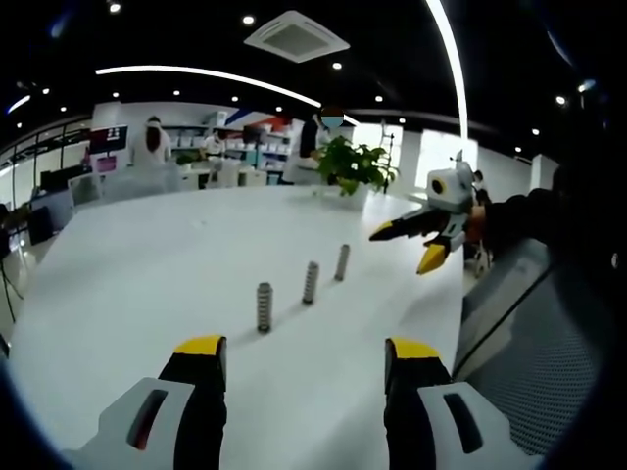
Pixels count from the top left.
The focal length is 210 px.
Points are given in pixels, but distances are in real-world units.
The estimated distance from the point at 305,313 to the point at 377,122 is 230.3 in.
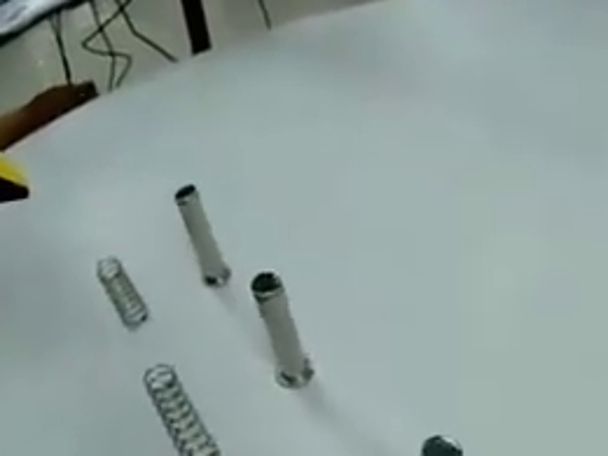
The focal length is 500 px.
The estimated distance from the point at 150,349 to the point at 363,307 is 4.4 in.
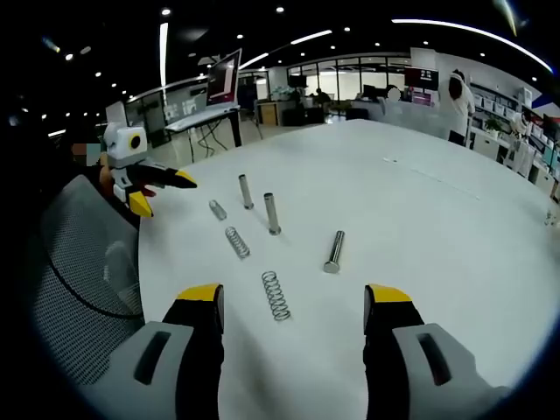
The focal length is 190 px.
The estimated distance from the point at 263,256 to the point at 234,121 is 33.4 in.
